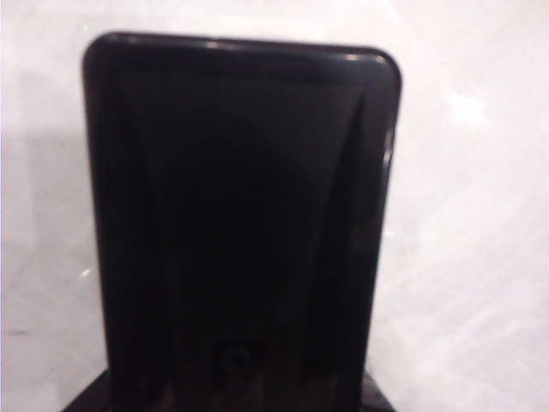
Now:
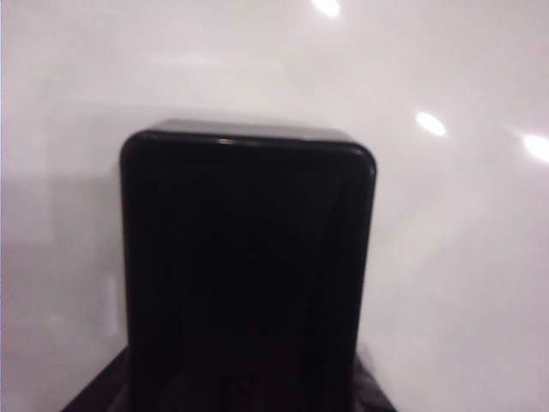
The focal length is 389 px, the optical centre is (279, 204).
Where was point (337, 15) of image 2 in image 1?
out of view
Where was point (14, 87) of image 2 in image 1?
out of view
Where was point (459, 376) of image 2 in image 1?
out of view
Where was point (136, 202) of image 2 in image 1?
on the gripper
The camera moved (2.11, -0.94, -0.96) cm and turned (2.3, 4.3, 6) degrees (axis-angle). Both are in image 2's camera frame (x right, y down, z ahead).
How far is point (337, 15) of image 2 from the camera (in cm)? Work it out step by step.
Match in image 1: out of view, so can't triangulate
Depth by eye ≈ 9.9 cm
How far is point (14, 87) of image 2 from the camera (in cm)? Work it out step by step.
Match in image 1: out of view, so can't triangulate
Depth by eye ≈ 9.3 cm
